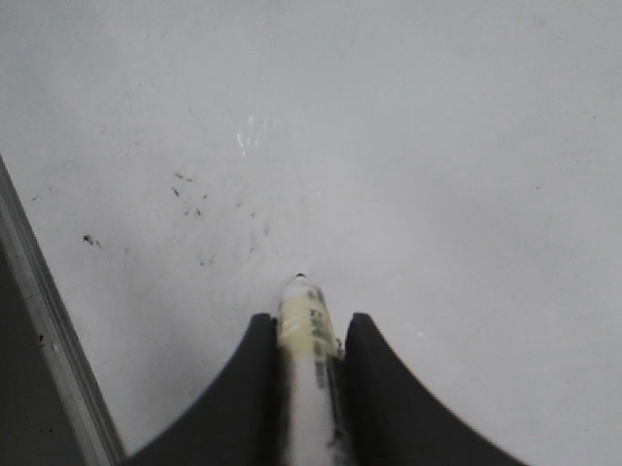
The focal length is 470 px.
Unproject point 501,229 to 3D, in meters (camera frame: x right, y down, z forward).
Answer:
(0.068, 0.002, 0.174)

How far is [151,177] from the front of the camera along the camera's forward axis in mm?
241

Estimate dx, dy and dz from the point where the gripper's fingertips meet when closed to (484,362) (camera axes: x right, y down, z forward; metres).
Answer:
(0.059, 0.017, 0.050)

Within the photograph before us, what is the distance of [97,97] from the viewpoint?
268 millimetres

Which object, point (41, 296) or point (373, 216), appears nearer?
point (373, 216)

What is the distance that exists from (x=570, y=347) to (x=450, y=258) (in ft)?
0.157

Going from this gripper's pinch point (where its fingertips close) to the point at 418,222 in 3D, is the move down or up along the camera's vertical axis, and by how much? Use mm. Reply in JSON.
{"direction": "up", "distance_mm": 32}

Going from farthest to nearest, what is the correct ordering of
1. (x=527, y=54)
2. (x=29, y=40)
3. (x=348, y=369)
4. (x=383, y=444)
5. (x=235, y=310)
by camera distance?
1. (x=29, y=40)
2. (x=235, y=310)
3. (x=527, y=54)
4. (x=348, y=369)
5. (x=383, y=444)

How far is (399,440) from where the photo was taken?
6.6 centimetres

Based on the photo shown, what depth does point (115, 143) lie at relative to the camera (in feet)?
0.839

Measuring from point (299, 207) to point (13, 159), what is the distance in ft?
0.623

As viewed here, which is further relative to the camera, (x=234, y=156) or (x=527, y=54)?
(x=234, y=156)

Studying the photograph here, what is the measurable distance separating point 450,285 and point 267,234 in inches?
3.18

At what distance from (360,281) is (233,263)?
60 millimetres

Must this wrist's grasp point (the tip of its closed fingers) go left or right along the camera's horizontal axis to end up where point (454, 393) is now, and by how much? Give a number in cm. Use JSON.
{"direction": "right", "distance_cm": 4.8}

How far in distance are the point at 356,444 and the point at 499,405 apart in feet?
0.326

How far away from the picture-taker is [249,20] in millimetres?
240

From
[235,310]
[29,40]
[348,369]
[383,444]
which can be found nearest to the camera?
[383,444]

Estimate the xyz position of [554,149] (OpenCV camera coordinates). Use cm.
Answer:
(8.7, -2.7, 17.3)

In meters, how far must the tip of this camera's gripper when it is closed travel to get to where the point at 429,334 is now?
0.073

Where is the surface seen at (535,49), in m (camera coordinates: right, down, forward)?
(0.084, -0.067, 0.184)

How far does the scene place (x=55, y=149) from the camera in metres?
0.271

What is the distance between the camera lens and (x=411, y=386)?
0.269 feet

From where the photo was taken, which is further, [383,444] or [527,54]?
[527,54]

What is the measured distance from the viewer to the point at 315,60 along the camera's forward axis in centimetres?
22.0

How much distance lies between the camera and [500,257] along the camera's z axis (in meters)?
0.173

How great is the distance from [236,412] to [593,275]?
13.7 centimetres
